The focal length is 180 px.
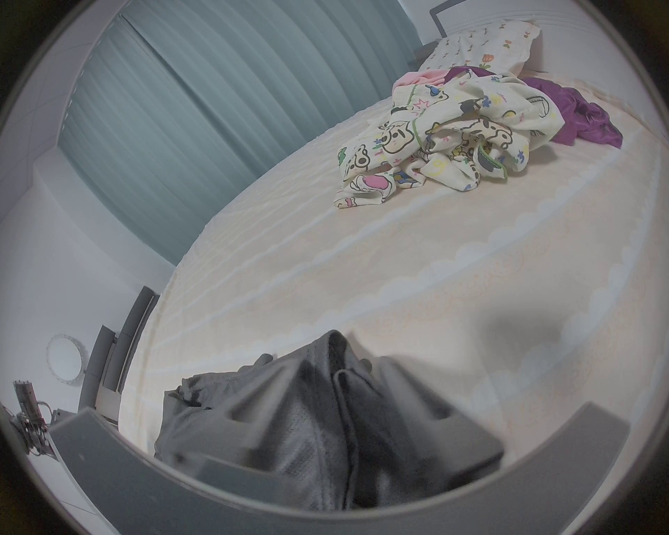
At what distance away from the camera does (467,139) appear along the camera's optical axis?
0.119 m

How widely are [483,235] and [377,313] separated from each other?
0.097 metres

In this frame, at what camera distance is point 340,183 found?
0.932 ft

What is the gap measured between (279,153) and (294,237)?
4.387 ft

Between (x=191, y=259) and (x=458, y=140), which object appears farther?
(x=191, y=259)

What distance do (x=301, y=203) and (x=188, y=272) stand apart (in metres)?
0.579

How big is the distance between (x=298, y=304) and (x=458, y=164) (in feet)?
0.679

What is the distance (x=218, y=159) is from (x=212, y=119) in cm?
32.0

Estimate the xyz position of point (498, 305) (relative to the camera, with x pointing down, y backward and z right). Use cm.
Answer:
(2.1, -8.0, 9.5)

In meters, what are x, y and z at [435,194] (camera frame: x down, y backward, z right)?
(-0.072, -0.156, 0.100)

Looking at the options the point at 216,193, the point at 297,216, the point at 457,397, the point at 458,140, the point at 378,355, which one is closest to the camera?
the point at 457,397

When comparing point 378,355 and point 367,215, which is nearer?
point 378,355

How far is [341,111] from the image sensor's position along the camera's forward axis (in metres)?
1.043

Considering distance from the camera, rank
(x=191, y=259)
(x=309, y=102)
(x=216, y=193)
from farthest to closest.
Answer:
(x=216, y=193), (x=309, y=102), (x=191, y=259)

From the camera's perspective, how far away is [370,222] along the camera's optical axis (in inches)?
7.19

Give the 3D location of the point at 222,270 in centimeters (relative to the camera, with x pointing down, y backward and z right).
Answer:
(0.5, -34.6, -23.7)

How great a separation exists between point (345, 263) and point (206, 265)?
0.481 m

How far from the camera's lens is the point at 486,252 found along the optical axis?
0.100 m

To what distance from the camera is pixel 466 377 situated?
0.233 feet

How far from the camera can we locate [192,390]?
0.117 meters

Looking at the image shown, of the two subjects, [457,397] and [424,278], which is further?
[424,278]

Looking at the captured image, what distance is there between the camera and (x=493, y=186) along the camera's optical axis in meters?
0.123

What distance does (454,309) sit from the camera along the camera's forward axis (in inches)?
3.73
